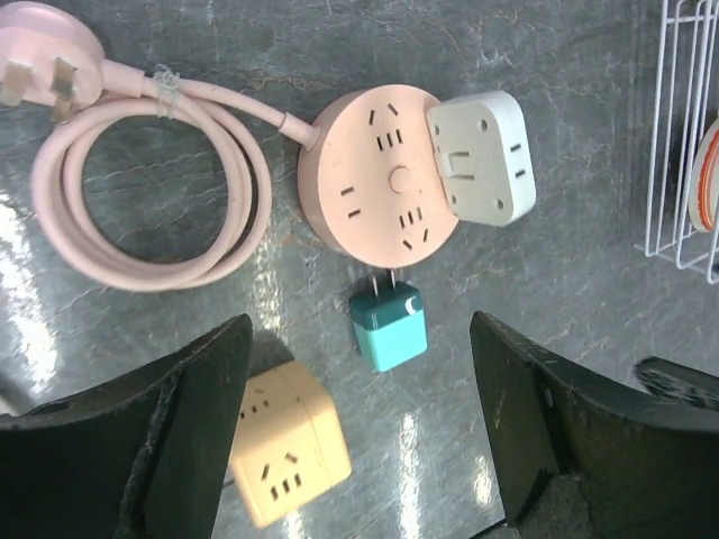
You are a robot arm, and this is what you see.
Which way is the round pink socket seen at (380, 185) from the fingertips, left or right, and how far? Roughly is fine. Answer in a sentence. The lateral move that lines the hand up with the round pink socket seen at (380, 185) is 1 centimetre right.
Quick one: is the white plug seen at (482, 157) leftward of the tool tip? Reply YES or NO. NO.
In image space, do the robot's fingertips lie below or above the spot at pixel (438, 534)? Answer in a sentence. In the image, the robot's fingertips are above the spot at pixel (438, 534).
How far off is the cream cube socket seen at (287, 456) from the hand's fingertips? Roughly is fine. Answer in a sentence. The cream cube socket seen at (287, 456) sits 11 centimetres from the gripper's fingertips.
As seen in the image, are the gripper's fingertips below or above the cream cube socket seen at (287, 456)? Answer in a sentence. In the image, the gripper's fingertips are above the cream cube socket seen at (287, 456).
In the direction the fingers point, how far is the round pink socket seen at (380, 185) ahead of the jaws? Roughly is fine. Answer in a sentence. Along the gripper's pointing direction, the round pink socket seen at (380, 185) lies ahead of the fingertips by 11 centimetres.
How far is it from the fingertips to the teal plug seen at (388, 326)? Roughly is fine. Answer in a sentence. Measured at the fingertips, my distance to the teal plug seen at (388, 326) is 12 centimetres.
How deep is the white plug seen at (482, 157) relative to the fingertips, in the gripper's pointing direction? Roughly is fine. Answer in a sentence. The axial distance from the jaws to the white plug seen at (482, 157) is 10 centimetres.
